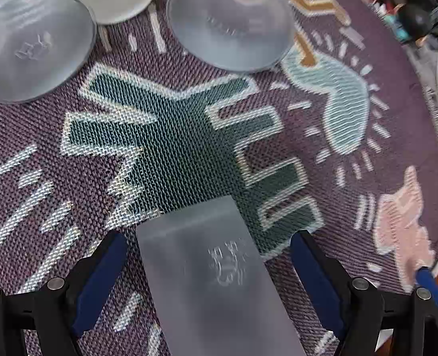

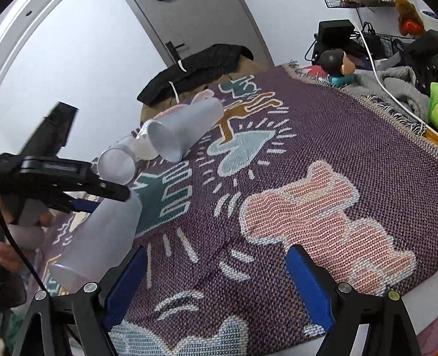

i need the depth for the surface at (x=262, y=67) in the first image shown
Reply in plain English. It's about 16.3 centimetres away.
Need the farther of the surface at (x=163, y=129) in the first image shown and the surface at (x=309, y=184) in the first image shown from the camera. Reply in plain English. That would be the surface at (x=309, y=184) in the first image shown.
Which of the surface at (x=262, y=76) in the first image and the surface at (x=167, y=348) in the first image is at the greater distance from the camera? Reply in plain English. It's the surface at (x=262, y=76) in the first image.
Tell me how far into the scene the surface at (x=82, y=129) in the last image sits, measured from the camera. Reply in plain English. It's 164.6 centimetres away.
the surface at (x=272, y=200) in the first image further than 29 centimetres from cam No
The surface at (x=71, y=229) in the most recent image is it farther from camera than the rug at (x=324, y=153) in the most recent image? Yes
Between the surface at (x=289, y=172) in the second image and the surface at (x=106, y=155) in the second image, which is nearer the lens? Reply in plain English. I'd say the surface at (x=289, y=172) in the second image.
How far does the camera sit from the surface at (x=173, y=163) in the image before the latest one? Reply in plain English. 15.6 centimetres, roughly.
